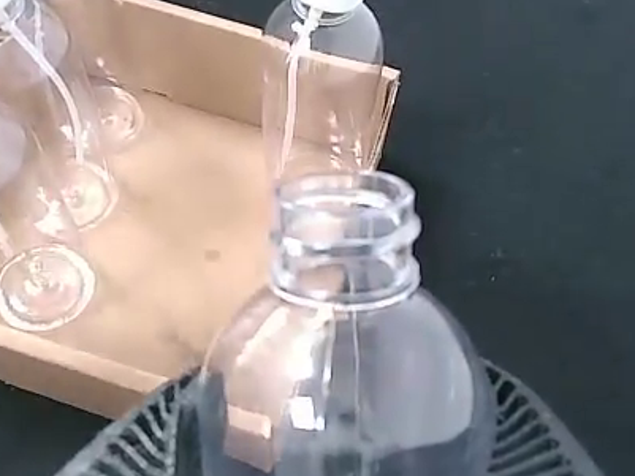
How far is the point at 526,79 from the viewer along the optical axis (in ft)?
1.064

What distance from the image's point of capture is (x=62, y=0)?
0.796 feet

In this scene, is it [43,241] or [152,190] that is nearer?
[43,241]

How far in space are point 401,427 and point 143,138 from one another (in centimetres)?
23.4

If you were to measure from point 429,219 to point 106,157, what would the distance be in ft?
0.437

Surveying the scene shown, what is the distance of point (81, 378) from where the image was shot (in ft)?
0.700

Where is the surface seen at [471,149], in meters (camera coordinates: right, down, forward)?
(0.065, -0.037, 0.306)

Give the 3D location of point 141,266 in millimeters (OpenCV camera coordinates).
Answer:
(-67, 11, 276)

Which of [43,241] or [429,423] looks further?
[43,241]

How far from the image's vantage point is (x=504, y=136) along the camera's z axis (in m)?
0.309

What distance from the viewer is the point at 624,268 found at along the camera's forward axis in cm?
27.9

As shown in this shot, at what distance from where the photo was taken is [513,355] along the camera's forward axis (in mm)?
261

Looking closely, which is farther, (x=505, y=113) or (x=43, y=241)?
(x=505, y=113)

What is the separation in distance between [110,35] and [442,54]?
147mm

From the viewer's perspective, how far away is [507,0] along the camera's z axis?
34.8 centimetres

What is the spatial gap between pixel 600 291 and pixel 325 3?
151 mm

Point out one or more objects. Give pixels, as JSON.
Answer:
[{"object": "uncapped bottle", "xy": [346, 234]}]

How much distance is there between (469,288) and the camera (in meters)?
0.274
